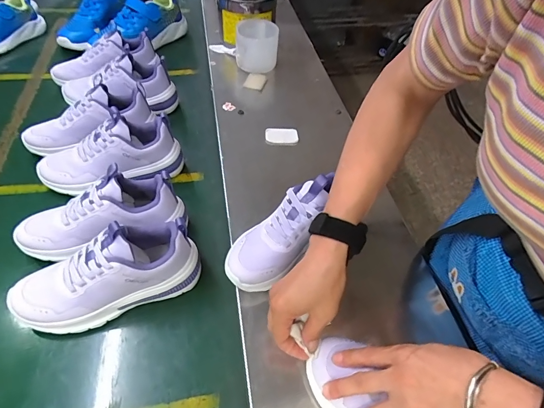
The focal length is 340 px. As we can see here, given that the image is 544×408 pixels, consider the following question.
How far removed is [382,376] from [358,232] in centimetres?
13.2

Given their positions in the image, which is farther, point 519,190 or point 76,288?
point 76,288

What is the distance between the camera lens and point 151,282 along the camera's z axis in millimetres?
410

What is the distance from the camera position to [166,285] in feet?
1.389

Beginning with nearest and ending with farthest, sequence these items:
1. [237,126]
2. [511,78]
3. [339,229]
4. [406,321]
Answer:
1. [511,78]
2. [339,229]
3. [406,321]
4. [237,126]

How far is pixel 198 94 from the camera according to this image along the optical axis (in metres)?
0.757

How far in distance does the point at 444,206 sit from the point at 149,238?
134.8cm

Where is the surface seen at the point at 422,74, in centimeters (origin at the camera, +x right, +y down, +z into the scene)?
(13.3, -11.4, 30.2)

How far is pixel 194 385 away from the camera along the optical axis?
384mm

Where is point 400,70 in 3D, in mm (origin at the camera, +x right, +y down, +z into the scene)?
(124, -128, 331)

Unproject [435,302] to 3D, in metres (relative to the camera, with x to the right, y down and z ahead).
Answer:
(0.226, 0.137, 0.474)

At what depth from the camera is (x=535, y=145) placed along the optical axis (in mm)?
211

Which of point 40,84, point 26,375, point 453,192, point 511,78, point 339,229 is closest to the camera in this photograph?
point 511,78

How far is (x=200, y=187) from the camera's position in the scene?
1.916ft

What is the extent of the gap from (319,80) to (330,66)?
133.8 cm

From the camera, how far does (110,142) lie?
1.666ft

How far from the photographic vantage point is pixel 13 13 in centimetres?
77.0

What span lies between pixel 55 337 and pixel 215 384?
0.198 metres

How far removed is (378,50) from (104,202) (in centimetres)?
198.8

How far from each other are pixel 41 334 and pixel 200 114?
487mm

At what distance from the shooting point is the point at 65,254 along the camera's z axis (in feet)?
1.491

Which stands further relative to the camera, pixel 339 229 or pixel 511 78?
pixel 339 229

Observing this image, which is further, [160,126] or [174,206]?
[160,126]
